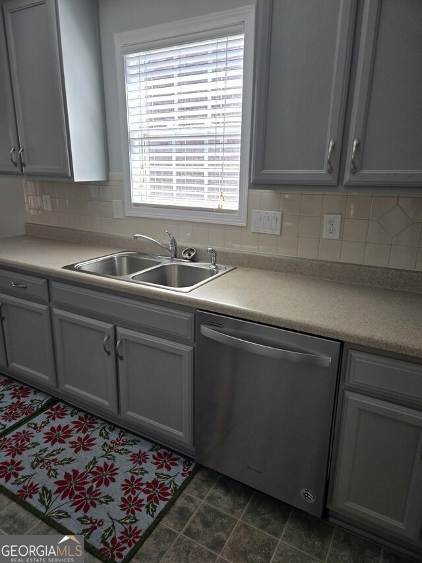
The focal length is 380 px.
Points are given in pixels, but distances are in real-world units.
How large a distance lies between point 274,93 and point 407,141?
0.57 meters

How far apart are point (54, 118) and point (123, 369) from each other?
5.05ft

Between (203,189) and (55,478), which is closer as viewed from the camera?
(55,478)

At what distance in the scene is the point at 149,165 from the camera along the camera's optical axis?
95.4 inches

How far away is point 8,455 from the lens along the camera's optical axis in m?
1.96

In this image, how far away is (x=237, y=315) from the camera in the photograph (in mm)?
1543

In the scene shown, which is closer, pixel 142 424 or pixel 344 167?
pixel 344 167

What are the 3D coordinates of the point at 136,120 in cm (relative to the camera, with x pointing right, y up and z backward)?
(-47, 101, -238)

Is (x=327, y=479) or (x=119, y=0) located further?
(x=119, y=0)

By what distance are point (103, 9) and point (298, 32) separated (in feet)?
4.68

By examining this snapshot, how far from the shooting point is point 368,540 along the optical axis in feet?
5.08

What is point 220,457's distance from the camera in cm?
177

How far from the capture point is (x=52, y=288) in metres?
2.15

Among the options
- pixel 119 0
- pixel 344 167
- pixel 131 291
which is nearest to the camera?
pixel 344 167

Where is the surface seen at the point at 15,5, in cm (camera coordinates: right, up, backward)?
(-114, 160, -220)

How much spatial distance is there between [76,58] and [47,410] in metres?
2.11

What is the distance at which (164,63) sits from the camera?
7.17ft

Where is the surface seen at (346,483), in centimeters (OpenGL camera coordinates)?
(53, -80, -149)

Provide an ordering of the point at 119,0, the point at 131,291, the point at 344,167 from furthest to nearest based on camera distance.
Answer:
the point at 119,0 → the point at 131,291 → the point at 344,167

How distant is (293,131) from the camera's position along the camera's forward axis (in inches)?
62.4

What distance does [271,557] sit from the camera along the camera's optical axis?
4.83 feet

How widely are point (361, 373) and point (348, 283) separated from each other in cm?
63

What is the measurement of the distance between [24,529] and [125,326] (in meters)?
0.93
